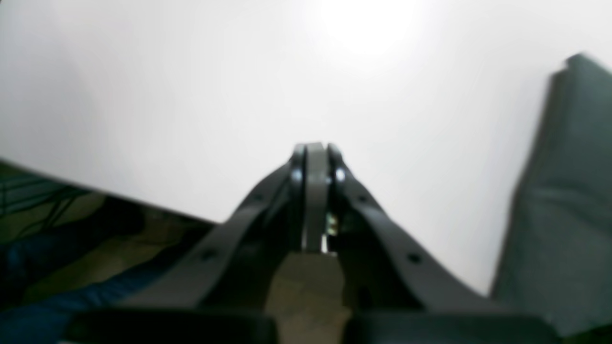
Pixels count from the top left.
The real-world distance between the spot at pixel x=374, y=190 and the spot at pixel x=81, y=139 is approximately 21 cm.
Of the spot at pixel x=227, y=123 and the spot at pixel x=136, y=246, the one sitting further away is the spot at pixel x=136, y=246.
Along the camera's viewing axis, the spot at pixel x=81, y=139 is 18 cm out.
